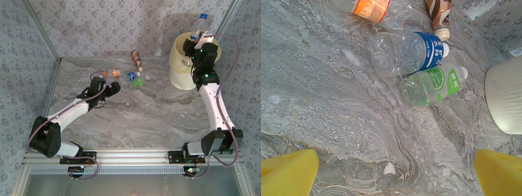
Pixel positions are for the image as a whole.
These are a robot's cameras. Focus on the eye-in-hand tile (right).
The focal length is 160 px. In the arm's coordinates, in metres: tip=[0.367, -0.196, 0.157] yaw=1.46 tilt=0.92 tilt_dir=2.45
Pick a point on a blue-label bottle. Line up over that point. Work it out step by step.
Blue-label bottle: pixel (408, 52)
Where the gripper would land: (332, 150)
Gap right in the picture ≈ 0.078 m
Gap up in the picture ≈ 0.135 m
Picture right, in the arm's axes = (cos(yaw), sin(yaw)) = (cos(1.46), sin(1.46)) = (0.111, 0.994)
Picture up, in the arm's axes = (-sin(yaw), cos(yaw)) = (-0.994, 0.111)
Move = gap right × picture right + gap up × picture up = 0.078 × (0.111, 0.994) + 0.135 × (-0.994, 0.111) = (-0.126, 0.093) m
New position = tip + move = (0.367, -0.196) + (-0.126, 0.093) = (0.241, -0.103) m
Length of the move = √((-0.126)² + 0.093²) = 0.157 m
Lined up already (within 0.02 m)? 0.157 ≥ 0.02, so no
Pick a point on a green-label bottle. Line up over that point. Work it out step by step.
Green-label bottle: pixel (434, 85)
Where the gripper would land: (332, 150)
Gap right in the picture ≈ 0.132 m
Gap up in the picture ≈ 0.097 m
Picture right, in the arm's axes = (cos(yaw), sin(yaw)) = (cos(1.46), sin(1.46)) = (0.111, 0.994)
Picture up, in the arm's axes = (-sin(yaw), cos(yaw)) = (-0.994, 0.111)
Move = gap right × picture right + gap up × picture up = 0.132 × (0.111, 0.994) + 0.097 × (-0.994, 0.111) = (-0.082, 0.142) m
New position = tip + move = (0.367, -0.196) + (-0.082, 0.142) = (0.285, -0.054) m
Length of the move = √((-0.082)² + 0.142²) = 0.164 m
Lined up already (within 0.02 m)? 0.164 ≥ 0.02, so no
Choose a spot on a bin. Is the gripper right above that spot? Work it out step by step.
Bin: pixel (505, 98)
Where the gripper would land: (332, 150)
Gap right in the picture ≈ 0.396 m
Gap up in the picture ≈ 0.118 m
Picture right, in the arm's axes = (cos(yaw), sin(yaw)) = (cos(1.46), sin(1.46)) = (0.111, 0.994)
Picture up, in the arm's axes = (-sin(yaw), cos(yaw)) = (-0.994, 0.111)
Move = gap right × picture right + gap up × picture up = 0.396 × (0.111, 0.994) + 0.118 × (-0.994, 0.111) = (-0.073, 0.407) m
New position = tip + move = (0.367, -0.196) + (-0.073, 0.407) = (0.294, 0.211) m
Length of the move = √((-0.073)² + 0.407²) = 0.413 m
Lined up (within 0.02 m)? 0.413 ≥ 0.02, so no
